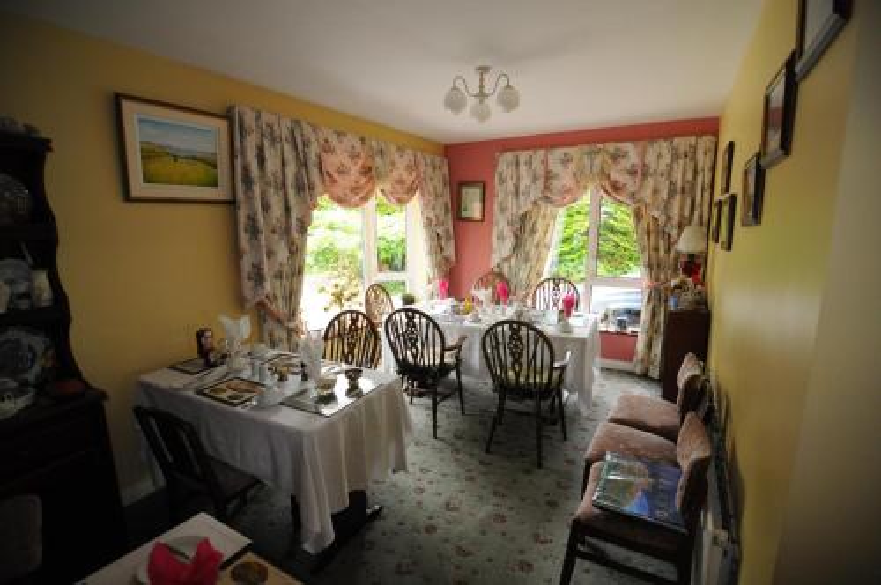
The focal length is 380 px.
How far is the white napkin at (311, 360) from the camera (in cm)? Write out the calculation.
Opposite edges: (312, 333), (309, 379)
Real size ~ 24.4 cm
Apparent size = sqrt((312 - 309)**2 + (379 - 333)**2) = 46 px
Depth = focal length * real size / apparent size = 380 * 24.4 / 46 = 201.6 cm
